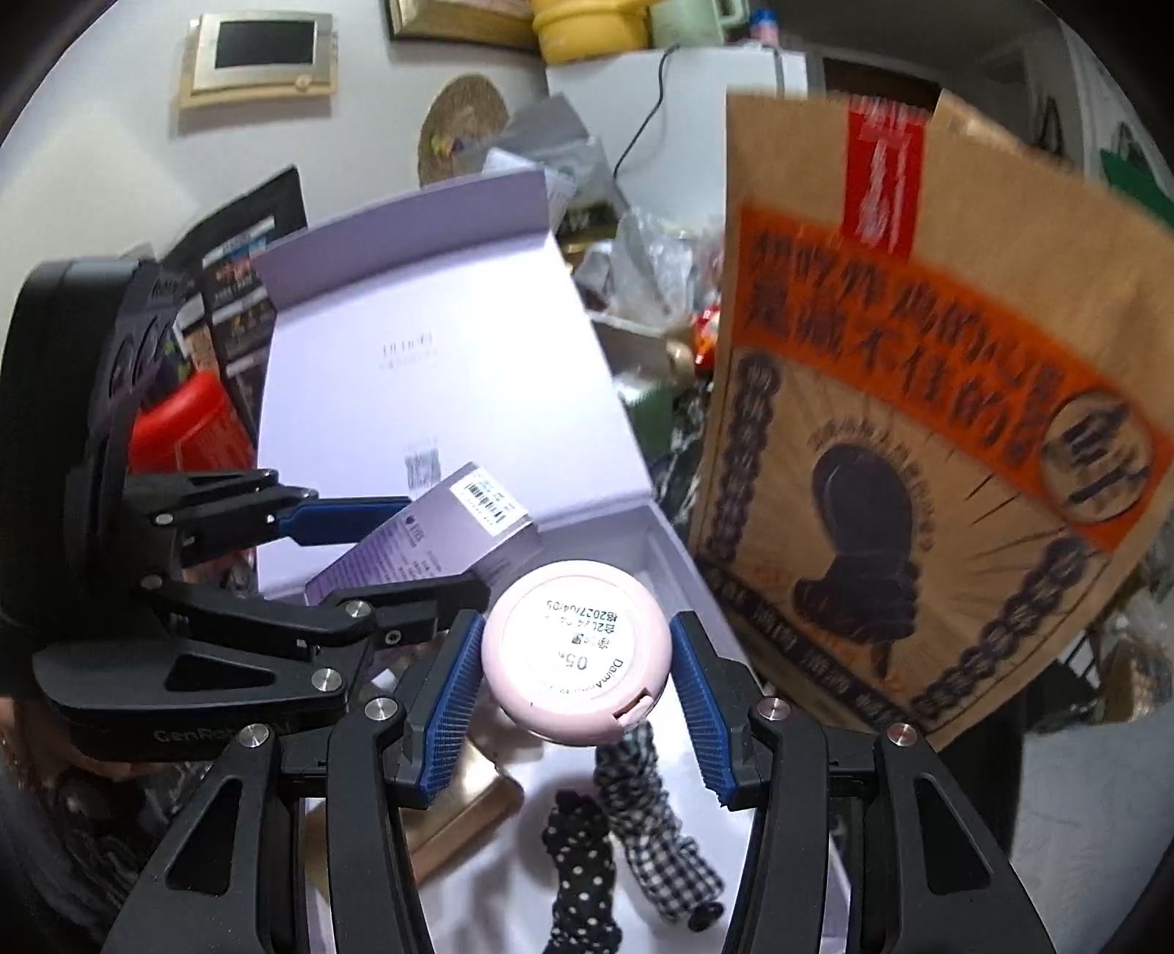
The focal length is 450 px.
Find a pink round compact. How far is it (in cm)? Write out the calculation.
Location: (577, 643)
Edges: (482, 653), (671, 653)
Size in pixels = 671 - 482 = 189 px
Real size ≈ 4.6 cm
Distance from the camera = focal length × real size / size in pixels = 450 × 4.6 / 189 = 11.0 cm
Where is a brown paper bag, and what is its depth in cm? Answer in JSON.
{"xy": [935, 468], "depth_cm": 9.5}
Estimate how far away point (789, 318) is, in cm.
11.3
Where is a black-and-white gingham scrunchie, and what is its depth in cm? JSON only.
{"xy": [666, 862], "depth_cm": 12.0}
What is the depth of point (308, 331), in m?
0.261
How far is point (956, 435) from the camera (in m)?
0.085
